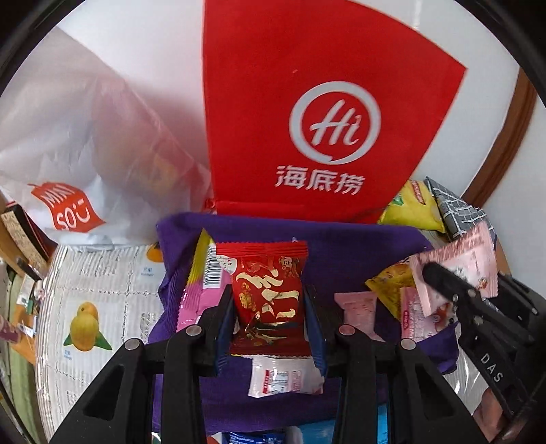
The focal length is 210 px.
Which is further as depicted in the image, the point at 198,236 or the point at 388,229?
the point at 388,229

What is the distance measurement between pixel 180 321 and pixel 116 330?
0.115 metres

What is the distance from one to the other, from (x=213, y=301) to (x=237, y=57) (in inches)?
7.06

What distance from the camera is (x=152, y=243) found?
238mm

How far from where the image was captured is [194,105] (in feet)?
0.751

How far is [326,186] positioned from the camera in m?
0.214

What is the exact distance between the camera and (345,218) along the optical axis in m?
0.255

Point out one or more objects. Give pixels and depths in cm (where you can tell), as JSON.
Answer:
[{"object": "pink wrapper", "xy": [358, 307], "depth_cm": 19.8}, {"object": "red snack packet", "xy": [270, 294], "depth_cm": 10.1}, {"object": "white plastic bag", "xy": [85, 154]}, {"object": "purple cloth", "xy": [358, 239], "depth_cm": 25.8}]

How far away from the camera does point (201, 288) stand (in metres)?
0.151

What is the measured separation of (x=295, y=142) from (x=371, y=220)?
0.160 meters

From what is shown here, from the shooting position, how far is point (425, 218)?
11.39 inches

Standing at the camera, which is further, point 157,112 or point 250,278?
point 157,112

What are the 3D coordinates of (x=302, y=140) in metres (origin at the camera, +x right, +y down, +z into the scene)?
(0.029, -0.086, 0.170)

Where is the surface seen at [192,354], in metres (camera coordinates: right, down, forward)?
(-0.028, 0.043, 0.065)

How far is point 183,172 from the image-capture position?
0.713ft

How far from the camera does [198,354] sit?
0.067 m

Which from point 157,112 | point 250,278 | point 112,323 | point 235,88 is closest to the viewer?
point 250,278

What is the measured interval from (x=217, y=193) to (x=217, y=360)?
0.180 metres
